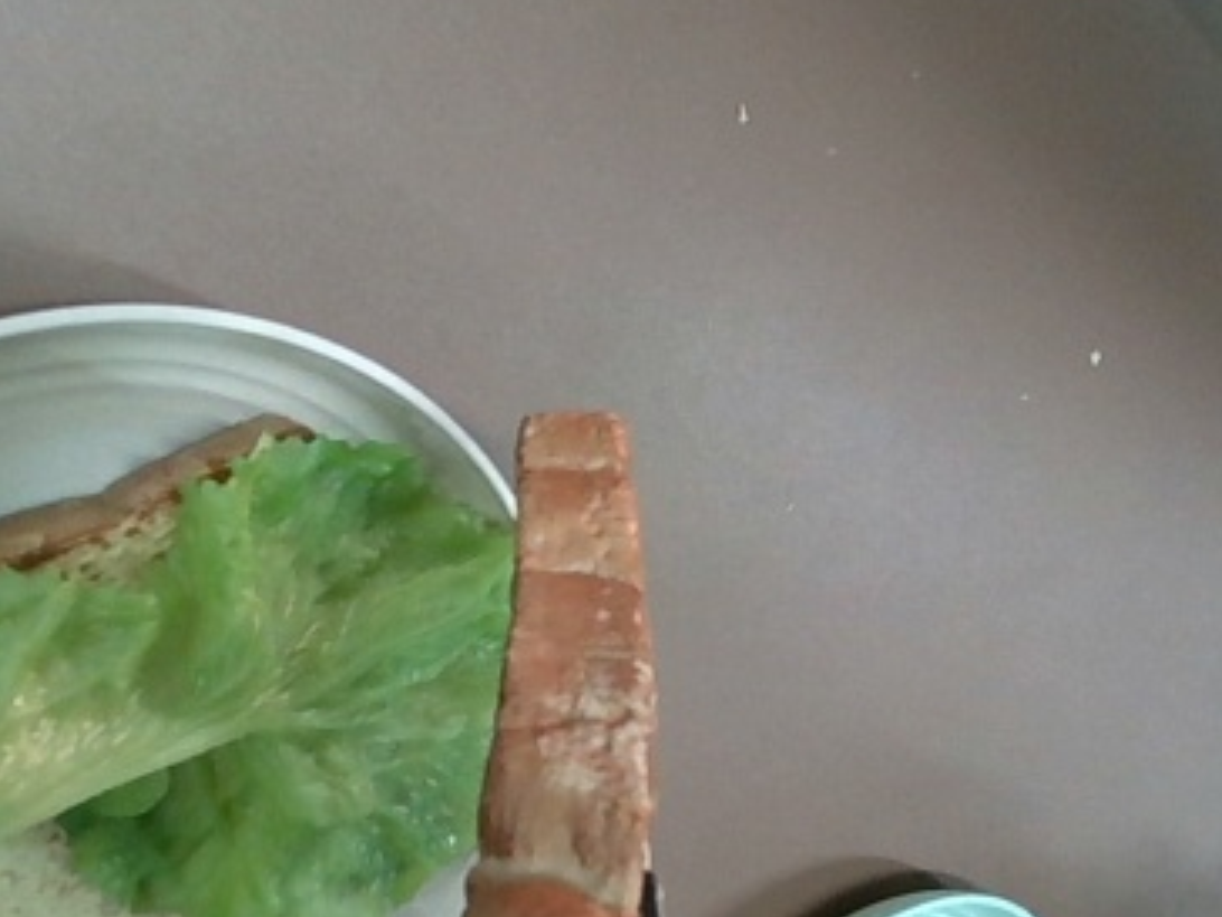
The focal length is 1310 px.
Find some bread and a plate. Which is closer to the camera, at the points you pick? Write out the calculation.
Bread: at (565, 794), depth ≈ 13.7 cm
Plate: at (8, 414), depth ≈ 24.5 cm
Comparison: 13.7 < 24.5
Closer: bread
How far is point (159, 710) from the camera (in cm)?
23.2
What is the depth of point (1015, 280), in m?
0.411
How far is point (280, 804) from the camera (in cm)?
26.6
